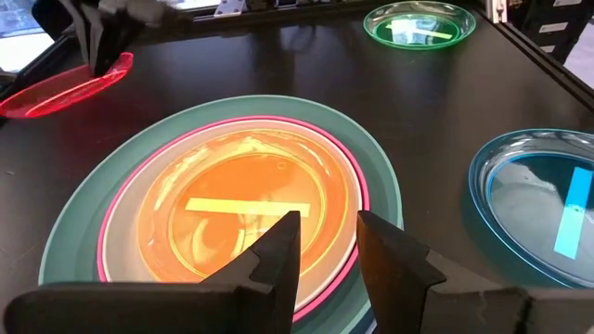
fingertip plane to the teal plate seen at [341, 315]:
0.04 m
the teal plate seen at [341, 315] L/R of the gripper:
Right
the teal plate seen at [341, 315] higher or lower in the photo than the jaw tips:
Lower
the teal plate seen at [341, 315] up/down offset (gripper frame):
0.08 m down
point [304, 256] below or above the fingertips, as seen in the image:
Below
